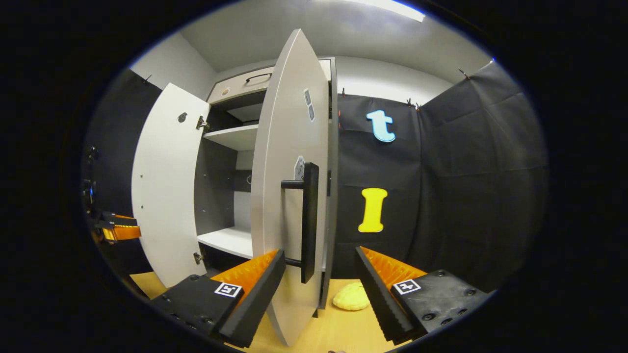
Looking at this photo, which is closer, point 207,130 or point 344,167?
point 207,130

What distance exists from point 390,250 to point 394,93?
1.345m

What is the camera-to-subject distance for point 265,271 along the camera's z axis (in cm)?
9.5

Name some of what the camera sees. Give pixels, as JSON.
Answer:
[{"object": "black bar handle", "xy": [308, 220]}]

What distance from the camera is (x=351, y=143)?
0.915 m

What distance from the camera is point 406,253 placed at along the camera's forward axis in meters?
0.839

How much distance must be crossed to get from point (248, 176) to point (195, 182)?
251 mm

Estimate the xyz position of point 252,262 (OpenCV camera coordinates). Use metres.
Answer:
(-0.053, 0.078, 0.108)

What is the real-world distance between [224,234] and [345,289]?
55.5 cm

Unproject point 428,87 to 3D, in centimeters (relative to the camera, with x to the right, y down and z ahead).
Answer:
(114.6, -107.7, 97.9)

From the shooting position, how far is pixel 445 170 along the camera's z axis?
66.5 cm

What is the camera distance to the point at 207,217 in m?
0.500

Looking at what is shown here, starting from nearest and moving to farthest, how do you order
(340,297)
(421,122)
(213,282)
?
(213,282) < (340,297) < (421,122)

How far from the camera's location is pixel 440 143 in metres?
0.703

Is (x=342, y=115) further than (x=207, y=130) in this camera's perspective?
Yes

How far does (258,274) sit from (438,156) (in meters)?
1.044

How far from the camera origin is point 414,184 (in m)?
0.867

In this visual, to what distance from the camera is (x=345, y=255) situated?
88.2 centimetres
